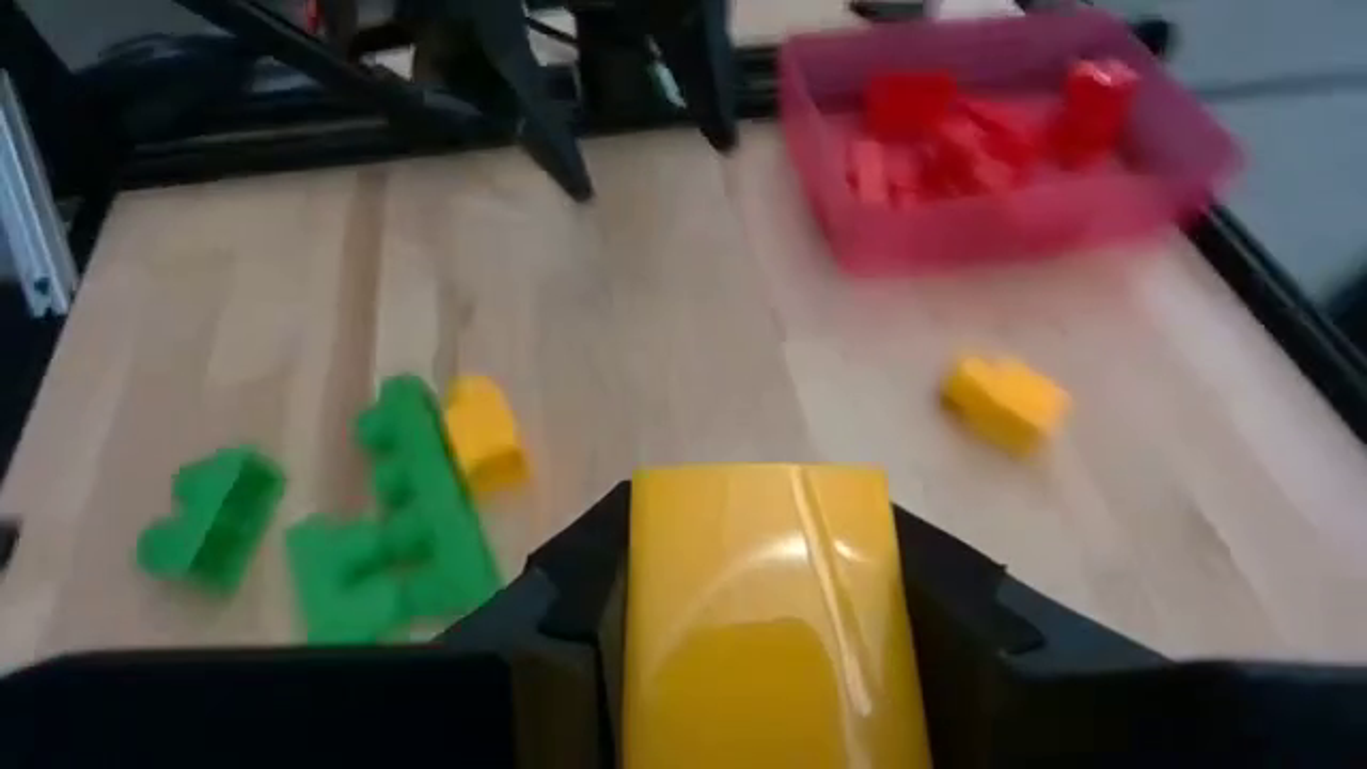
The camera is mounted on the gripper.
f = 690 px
### Taking the yellow brick @ [481, 426] as the fixed target, in which direction, right or left, must the yellow block @ [772, 658] travel within the frame?
Left.

### Is the yellow brick @ [481, 426] under 20 mm wide?
No.

### in the image, relative to the green block @ [197, 545], is the yellow block @ [772, 658] left or right?
Right.

### Would you say the red block @ [1103, 82] is narrower than 110 mm?
Yes.

### In the wrist camera image, does the red block @ [1103, 82] need to be moved right or left to be at the yellow block @ [772, 658]?
Left.

### Regarding the picture, is the yellow block @ [772, 658] down or up from the red block @ [1103, 82]?
Down.

### If the gripper picked up the yellow block @ [772, 658], would it bring it closer to the camera or farther from the camera to place it at the red block @ [1103, 82]?
Farther.

